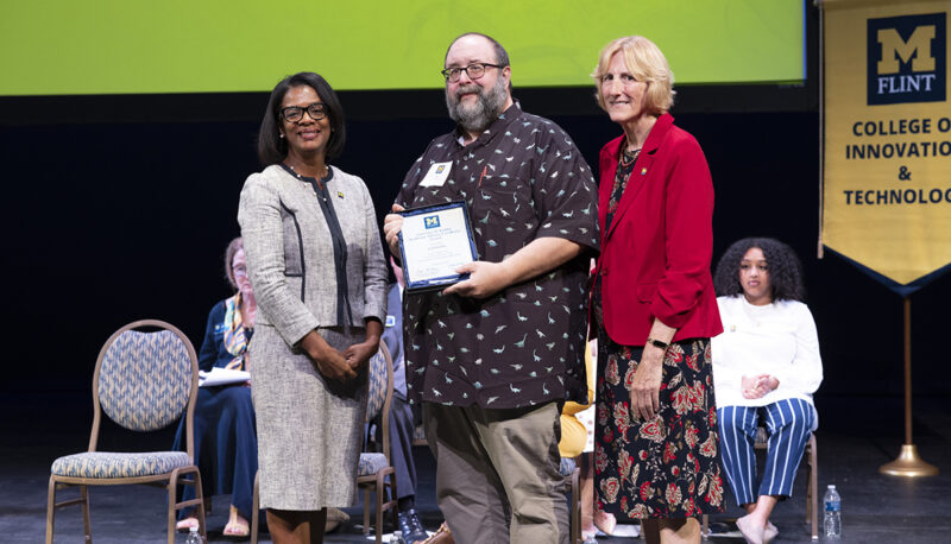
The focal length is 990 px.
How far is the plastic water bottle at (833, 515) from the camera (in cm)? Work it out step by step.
Endpoints: (832, 484), (832, 539)
Actual size ≈ 24.3 cm
Size in the image = 539 - 484 = 55 px
Depth = focal length * actual size / size in the image = 990 * 24.3 / 55 = 437.4 cm
